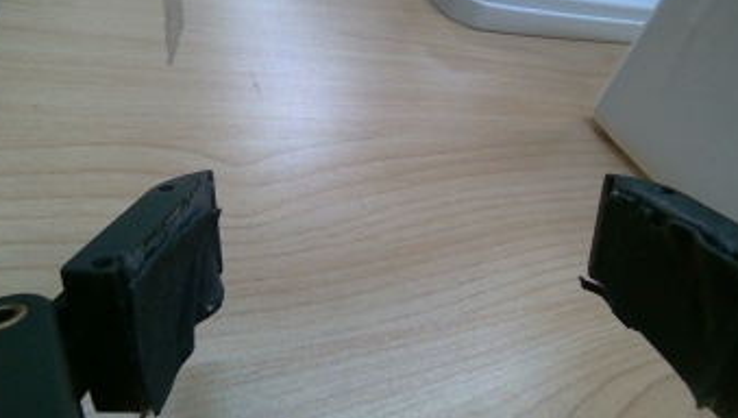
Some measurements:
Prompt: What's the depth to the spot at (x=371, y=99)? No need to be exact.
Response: 0.22 meters

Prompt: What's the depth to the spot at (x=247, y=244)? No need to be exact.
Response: 0.14 meters

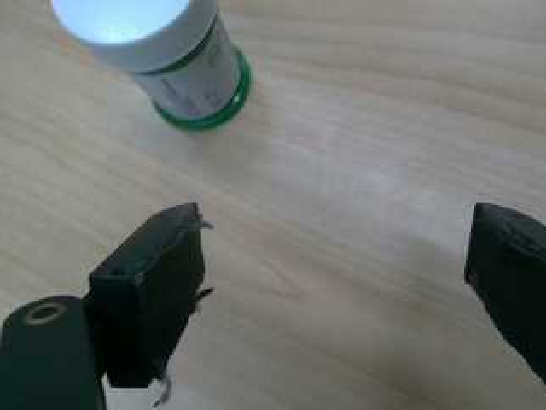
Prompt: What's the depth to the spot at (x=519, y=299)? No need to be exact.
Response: 0.07 meters

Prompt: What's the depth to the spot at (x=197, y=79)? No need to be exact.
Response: 0.11 meters

